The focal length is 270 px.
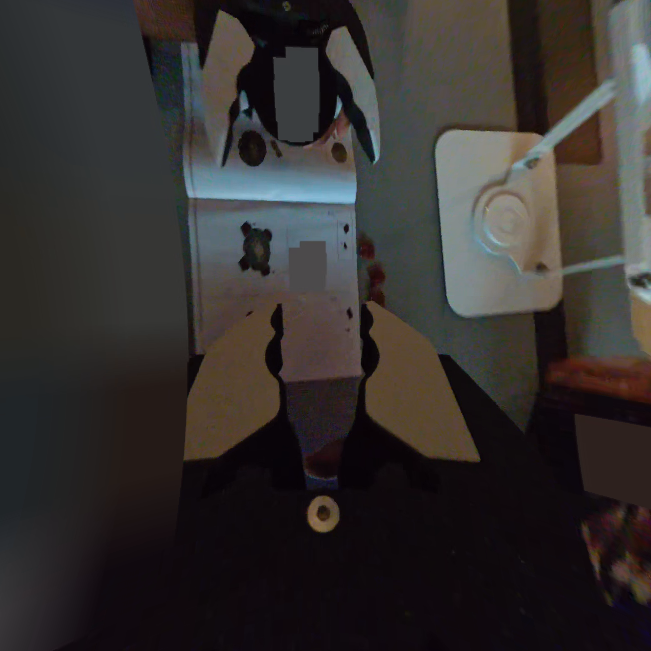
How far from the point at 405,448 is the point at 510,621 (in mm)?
30

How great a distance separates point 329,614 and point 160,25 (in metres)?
0.41

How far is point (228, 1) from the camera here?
0.18m

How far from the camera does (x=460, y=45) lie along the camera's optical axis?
33.5cm

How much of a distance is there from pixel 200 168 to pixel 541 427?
48.3cm

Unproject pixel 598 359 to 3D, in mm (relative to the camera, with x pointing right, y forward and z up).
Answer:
(327, 327, -40)

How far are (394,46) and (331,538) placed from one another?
1.512 feet

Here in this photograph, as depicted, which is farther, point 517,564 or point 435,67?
point 435,67

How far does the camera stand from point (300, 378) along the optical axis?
0.986ft

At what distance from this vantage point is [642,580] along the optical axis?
218 millimetres

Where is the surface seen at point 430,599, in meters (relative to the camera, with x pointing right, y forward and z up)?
(0.015, 0.040, -0.040)

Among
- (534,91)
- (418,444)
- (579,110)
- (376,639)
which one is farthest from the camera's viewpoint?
(534,91)

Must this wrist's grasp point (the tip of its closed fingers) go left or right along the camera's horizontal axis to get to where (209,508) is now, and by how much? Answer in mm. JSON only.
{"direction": "left", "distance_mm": 20}

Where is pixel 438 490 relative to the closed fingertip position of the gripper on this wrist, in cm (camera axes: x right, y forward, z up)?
(2.5, -8.5, -4.5)

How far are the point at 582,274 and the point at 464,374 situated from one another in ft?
1.39

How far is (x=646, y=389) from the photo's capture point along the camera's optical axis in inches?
10.20

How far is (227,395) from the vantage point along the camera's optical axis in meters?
0.08

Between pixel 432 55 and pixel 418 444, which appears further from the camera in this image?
pixel 432 55

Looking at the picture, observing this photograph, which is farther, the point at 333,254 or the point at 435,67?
the point at 435,67

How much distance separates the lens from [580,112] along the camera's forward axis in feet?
0.82

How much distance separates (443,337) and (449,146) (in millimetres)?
230

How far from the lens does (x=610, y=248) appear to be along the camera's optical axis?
377mm

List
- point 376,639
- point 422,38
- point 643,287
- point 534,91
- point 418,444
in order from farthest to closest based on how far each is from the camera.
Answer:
point 534,91, point 422,38, point 643,287, point 418,444, point 376,639

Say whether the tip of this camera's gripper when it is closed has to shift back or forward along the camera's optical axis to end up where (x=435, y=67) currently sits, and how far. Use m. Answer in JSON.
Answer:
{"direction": "forward", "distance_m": 0.186}

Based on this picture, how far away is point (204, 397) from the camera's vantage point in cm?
7.6

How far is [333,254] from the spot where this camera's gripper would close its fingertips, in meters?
0.18

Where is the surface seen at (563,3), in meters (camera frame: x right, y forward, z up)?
(0.315, 0.361, 0.426)
